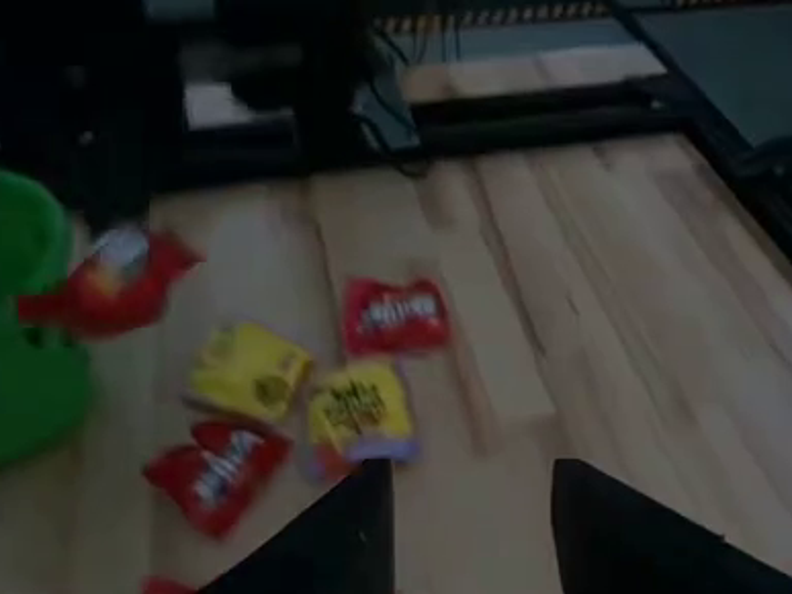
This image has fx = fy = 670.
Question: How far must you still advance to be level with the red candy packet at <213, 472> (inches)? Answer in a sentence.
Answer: The gripper's remaining advance to be level with the red candy packet at <213, 472> is 10.5 in.

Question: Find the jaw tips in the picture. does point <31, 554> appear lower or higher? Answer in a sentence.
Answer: In the picture, point <31, 554> appears lower than the jaw tips.

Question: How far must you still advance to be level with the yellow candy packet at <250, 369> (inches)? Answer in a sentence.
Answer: The gripper's remaining advance to be level with the yellow candy packet at <250, 369> is 13.4 in.

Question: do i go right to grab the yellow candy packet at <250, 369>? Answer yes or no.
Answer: No

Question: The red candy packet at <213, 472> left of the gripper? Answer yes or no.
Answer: Yes

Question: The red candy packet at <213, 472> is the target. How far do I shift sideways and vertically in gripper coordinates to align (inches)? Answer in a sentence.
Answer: In the gripper's frame, pointing the fingers straight at the red candy packet at <213, 472> calls for a shift of 5.4 in left and 5.7 in down.

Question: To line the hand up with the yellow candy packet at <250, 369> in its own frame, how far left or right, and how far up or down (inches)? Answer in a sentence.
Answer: To line the gripper up with the yellow candy packet at <250, 369> in its own frame, it should move 5.0 in left and 4.2 in down.

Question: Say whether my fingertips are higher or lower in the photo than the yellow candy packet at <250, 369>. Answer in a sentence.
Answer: The fingertips are lower in the photo.

